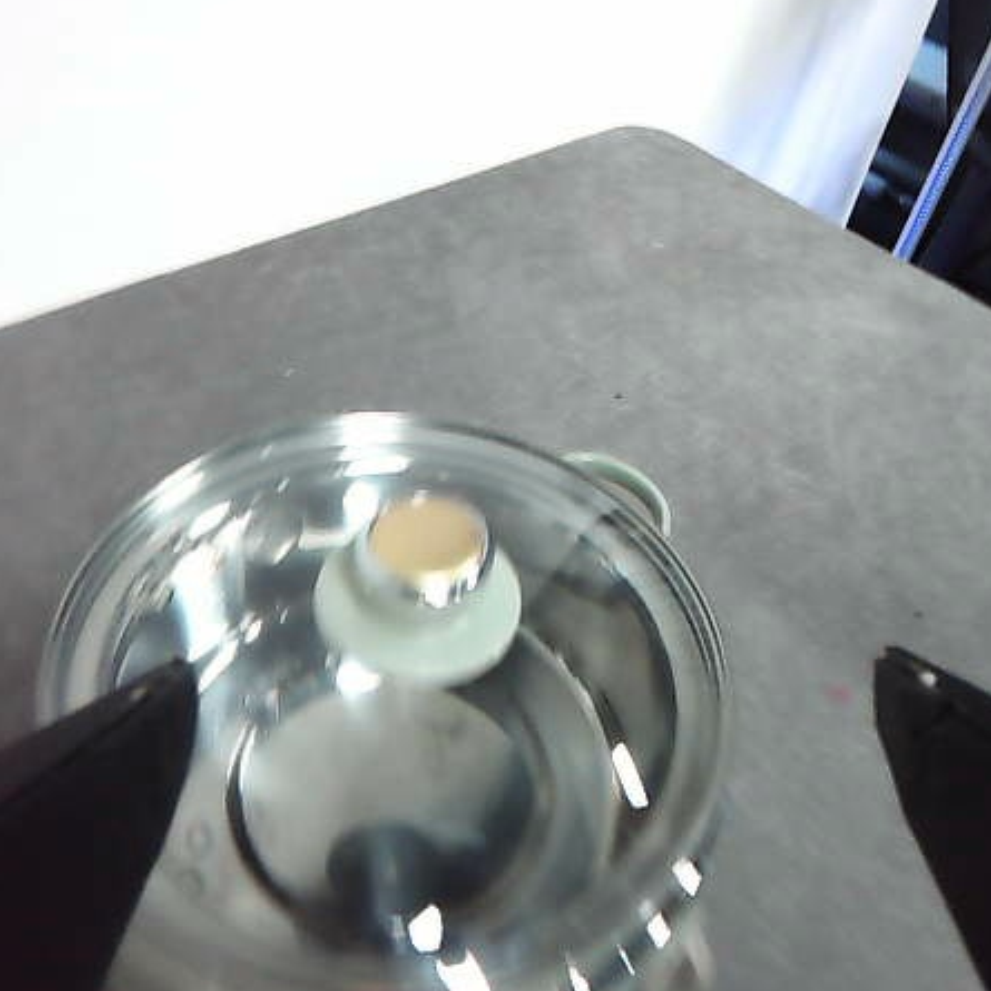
Question: The lid: how far in front of the fingers, along the direction the hand points?
1. 34.8 centimeters
2. 17.9 centimeters
Answer: 2

Question: lateral offset of the lid from the gripper fingers?
1. 2.7 centimeters to the right
2. 2.7 centimeters to the left
Answer: 2

